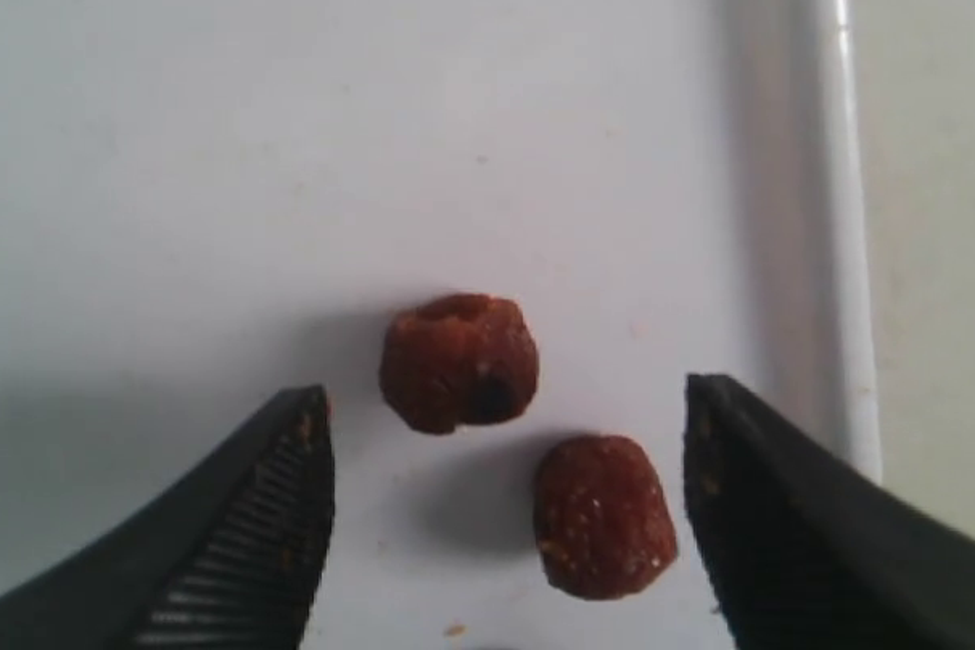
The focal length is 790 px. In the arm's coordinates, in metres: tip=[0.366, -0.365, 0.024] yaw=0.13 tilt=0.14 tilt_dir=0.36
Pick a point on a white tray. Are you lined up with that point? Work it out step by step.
White tray: pixel (292, 110)
Going straight down, the gripper lands at: (495, 401)
Offset right in the image: about -0.033 m
Offset up in the image: about 0.044 m
Image right, in the arm's axes = (cos(yaw), sin(yaw)) = (cos(0.13), sin(0.13)) = (0.992, 0.130)
Image up, in the arm's axes = (-sin(yaw), cos(yaw)) = (-0.130, 0.992)
Move = offset right * image right + offset up * image up = -0.033 * (0.992, 0.130) + 0.044 * (-0.130, 0.992) = (-0.038, 0.039) m
Goal = tip + move = (0.366, -0.365) + (-0.038, 0.039) = (0.328, -0.326) m
Distance to move = sqrt((-0.038)^2 + 0.039^2) = 0.054 m
Lined up (within 0.02 m)? 0.054 >= 0.02, so no
